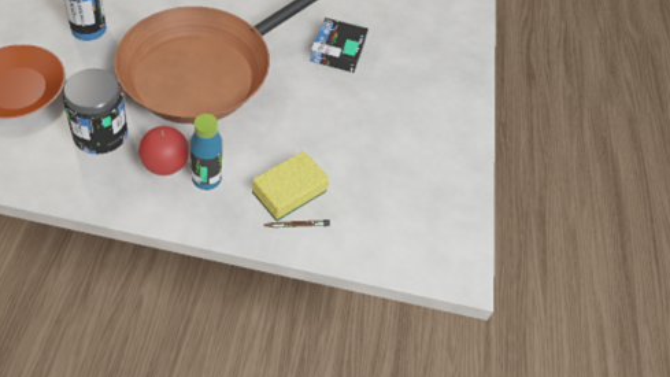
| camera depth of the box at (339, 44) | 113.6 cm |
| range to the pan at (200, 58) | 111.4 cm |
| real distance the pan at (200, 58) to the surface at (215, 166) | 25.8 cm |
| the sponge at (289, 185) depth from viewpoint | 95.9 cm |
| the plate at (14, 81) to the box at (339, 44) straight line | 51.8 cm |
